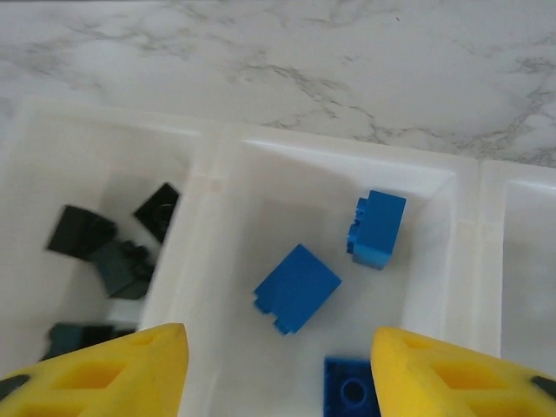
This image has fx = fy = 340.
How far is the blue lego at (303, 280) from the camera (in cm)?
18.0
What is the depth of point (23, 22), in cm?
32.4
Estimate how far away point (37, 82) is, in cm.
29.9
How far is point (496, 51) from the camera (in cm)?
25.9
